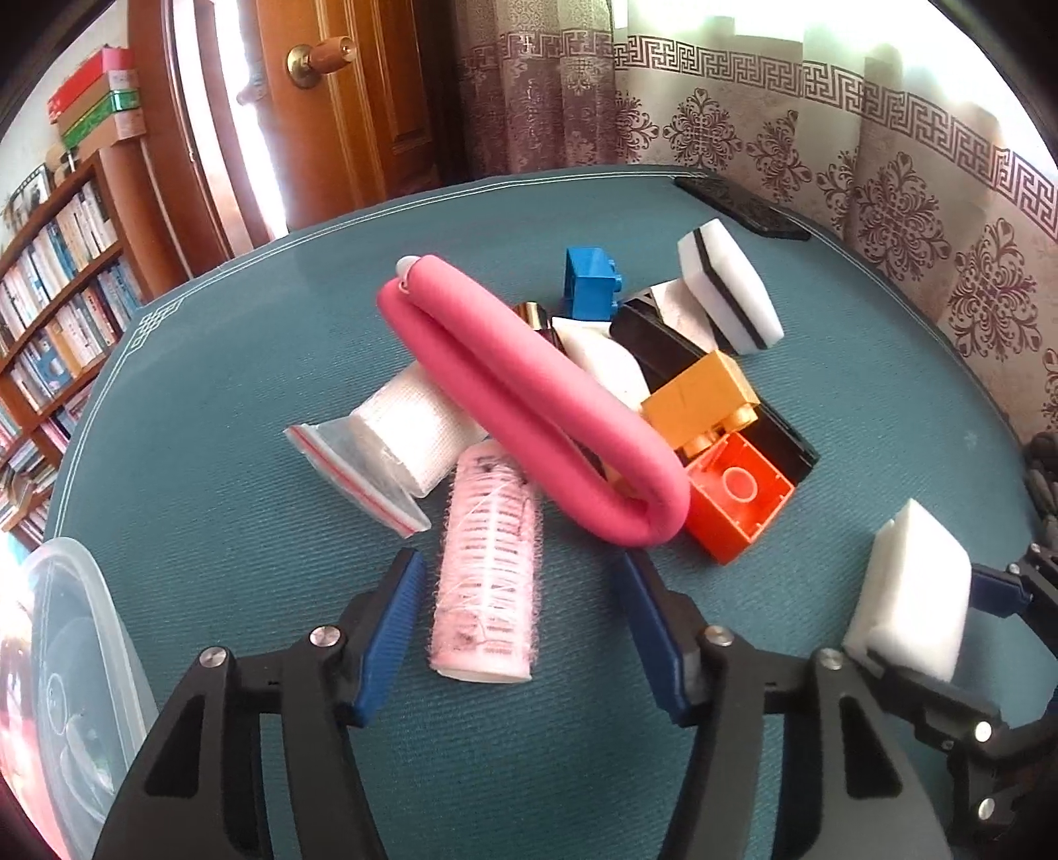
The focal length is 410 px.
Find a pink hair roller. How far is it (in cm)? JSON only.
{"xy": [487, 569], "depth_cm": 10.0}
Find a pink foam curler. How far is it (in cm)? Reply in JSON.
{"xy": [529, 404], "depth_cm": 10.0}
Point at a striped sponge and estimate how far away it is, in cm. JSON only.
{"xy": [731, 292], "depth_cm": 15.5}
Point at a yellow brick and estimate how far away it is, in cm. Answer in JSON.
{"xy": [701, 391], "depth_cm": 11.4}
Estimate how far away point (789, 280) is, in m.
0.233
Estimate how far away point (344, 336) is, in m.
0.208
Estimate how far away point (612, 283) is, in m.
0.176
